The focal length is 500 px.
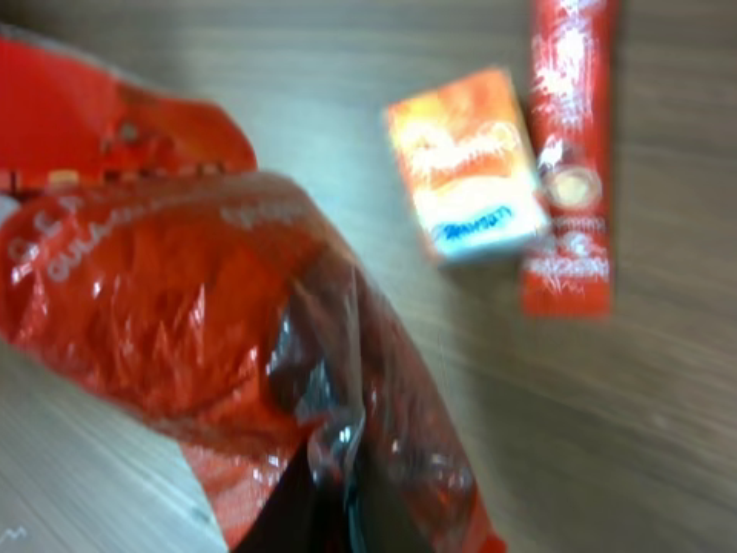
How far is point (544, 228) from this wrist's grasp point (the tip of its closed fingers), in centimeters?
13.7

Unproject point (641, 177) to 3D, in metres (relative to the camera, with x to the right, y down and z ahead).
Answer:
(0.110, -0.040, 0.208)

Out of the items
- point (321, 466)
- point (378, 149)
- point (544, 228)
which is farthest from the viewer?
point (378, 149)

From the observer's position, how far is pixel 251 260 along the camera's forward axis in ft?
0.286

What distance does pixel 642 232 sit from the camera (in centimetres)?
20.6

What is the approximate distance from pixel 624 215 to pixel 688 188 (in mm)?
24

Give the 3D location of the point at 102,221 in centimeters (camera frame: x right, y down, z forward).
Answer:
(-4.5, -0.9, 8.1)

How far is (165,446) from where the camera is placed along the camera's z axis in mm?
288

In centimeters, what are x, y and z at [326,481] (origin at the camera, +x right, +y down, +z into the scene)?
(-0.6, 3.0, 7.3)

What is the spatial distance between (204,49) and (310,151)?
109 millimetres

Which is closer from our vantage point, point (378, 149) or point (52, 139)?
point (52, 139)

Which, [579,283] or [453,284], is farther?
[453,284]

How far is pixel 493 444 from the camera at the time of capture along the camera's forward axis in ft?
0.722

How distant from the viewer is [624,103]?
213 millimetres

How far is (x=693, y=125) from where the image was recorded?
0.665ft

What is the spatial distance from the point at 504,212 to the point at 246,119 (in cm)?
16.6

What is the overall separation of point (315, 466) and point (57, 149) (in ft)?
0.242

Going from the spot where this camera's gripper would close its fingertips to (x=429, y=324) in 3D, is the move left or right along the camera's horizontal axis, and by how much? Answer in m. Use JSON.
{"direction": "right", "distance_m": 0.035}

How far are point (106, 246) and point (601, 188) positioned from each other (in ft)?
0.621

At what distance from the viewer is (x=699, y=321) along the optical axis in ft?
0.645

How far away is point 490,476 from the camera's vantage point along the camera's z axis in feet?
0.720

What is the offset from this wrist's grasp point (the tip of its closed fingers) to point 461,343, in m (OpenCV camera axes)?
(0.048, -0.004, 0.134)

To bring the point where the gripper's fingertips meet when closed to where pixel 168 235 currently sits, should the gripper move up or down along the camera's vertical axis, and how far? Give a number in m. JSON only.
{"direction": "up", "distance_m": 0.042}

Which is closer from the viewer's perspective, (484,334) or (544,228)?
(544,228)

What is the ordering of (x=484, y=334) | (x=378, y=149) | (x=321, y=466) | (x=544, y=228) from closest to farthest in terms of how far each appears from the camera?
(x=321, y=466) → (x=544, y=228) → (x=484, y=334) → (x=378, y=149)

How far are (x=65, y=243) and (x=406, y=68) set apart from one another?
8.31 inches

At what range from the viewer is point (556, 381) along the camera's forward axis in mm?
213
